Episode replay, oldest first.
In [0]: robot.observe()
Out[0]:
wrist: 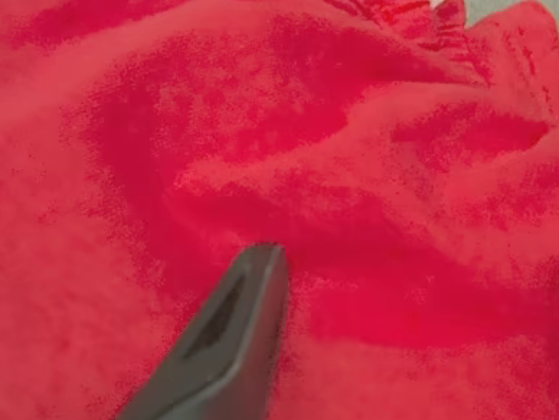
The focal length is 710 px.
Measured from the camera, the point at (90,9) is 5.9 in away.
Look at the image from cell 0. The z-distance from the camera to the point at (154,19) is 5.7 in.
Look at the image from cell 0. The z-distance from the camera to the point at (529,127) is 5.5 in.
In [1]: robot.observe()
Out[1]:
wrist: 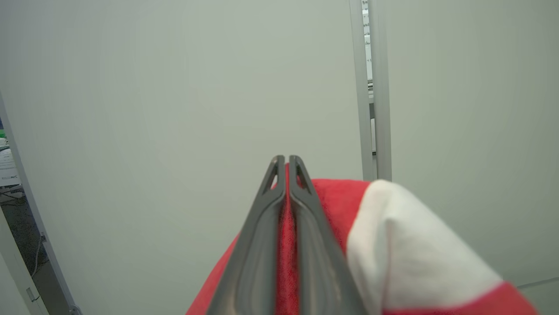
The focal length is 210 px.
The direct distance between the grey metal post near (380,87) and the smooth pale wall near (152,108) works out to 23.6 in.
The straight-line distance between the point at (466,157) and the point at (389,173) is 8.4 in.
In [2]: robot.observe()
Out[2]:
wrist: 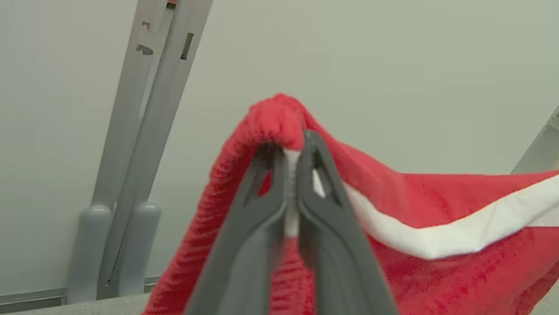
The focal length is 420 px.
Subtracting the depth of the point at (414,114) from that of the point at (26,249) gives -8.4 in.
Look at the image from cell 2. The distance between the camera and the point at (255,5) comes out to 19.3 in.
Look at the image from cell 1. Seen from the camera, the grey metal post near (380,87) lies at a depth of 21.4 in.
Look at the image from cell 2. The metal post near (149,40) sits 18.0 in from the camera.
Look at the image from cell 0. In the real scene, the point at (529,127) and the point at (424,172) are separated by 1.0 in, point to point.
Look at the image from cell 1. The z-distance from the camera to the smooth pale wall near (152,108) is 22.0 in.
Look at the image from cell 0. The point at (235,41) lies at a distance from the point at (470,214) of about 2.2 in.
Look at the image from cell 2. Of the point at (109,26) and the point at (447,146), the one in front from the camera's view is the point at (109,26).
